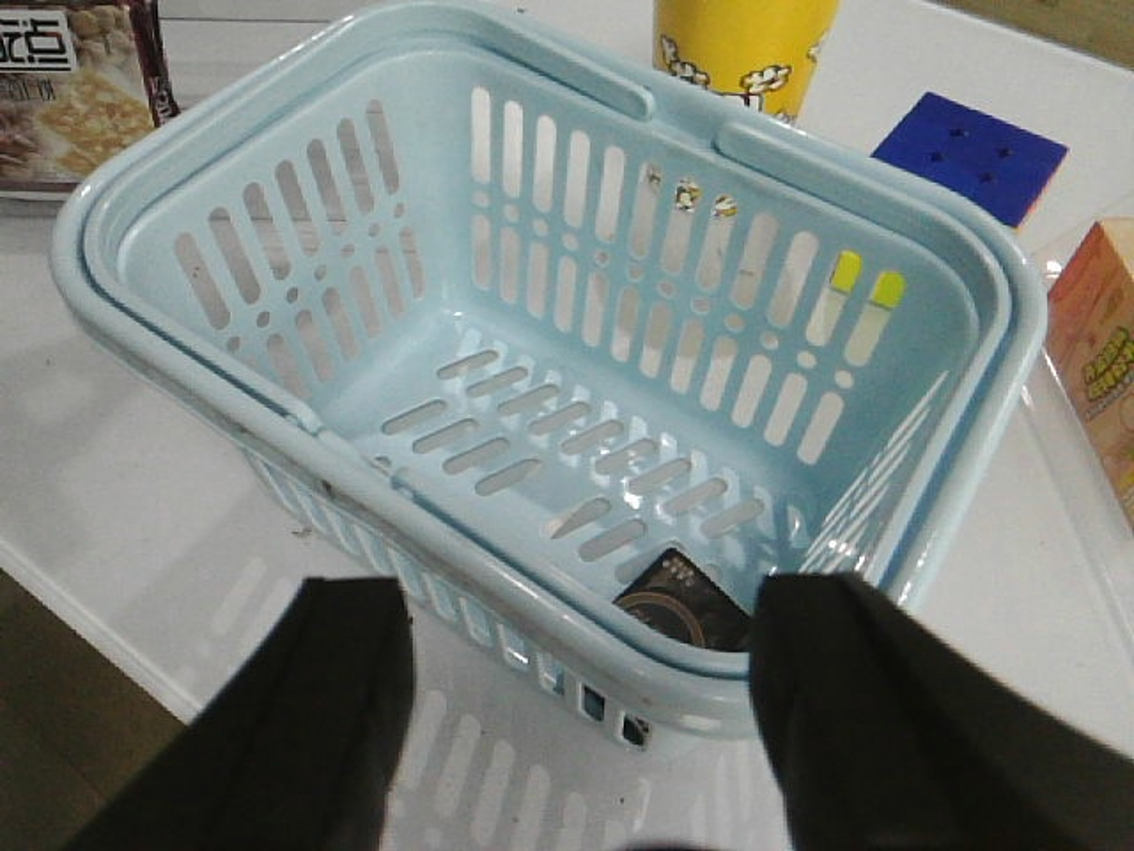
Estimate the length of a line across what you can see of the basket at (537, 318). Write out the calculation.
True span ≈ 25.4 cm
Edges: (372, 569), (708, 98)
Span in the image = √((708 - 372)² + (569 - 98)²) = 579 px
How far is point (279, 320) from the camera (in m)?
0.41
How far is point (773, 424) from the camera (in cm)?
44.4
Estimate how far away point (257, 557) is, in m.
0.44
